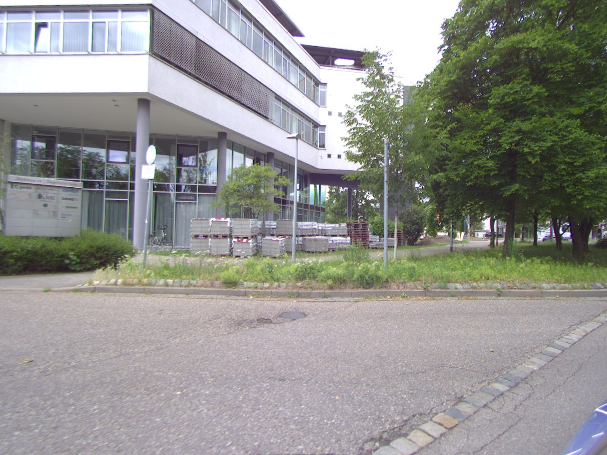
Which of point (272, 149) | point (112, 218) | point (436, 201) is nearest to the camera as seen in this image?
point (436, 201)

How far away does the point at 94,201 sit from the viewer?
2121 centimetres

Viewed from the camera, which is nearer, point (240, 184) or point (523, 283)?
point (523, 283)

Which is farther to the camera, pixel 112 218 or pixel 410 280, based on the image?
pixel 112 218

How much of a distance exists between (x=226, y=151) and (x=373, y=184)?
1256cm

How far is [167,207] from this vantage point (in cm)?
2186

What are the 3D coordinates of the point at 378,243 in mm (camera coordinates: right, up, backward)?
(4772, -956, -23833)

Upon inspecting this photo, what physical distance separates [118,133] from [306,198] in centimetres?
1809

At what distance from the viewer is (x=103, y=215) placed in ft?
68.7

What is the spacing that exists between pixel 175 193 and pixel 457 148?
15647 mm

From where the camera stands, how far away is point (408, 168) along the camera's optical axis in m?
10.6

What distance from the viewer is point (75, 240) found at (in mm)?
10682

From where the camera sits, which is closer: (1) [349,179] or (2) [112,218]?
(1) [349,179]

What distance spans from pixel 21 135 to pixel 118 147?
5.72 metres

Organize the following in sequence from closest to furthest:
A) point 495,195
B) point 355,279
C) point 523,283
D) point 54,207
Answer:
point 355,279 → point 523,283 → point 54,207 → point 495,195

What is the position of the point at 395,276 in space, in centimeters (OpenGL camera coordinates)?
(188, -98, -774)

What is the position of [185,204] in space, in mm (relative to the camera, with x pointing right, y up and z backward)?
(-6874, 1309, -21961)

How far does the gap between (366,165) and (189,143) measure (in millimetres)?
13820

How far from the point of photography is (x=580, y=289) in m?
8.08

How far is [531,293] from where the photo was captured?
7.79 m

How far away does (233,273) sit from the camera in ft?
24.5

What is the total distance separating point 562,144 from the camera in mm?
12219

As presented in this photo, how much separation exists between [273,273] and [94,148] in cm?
2210
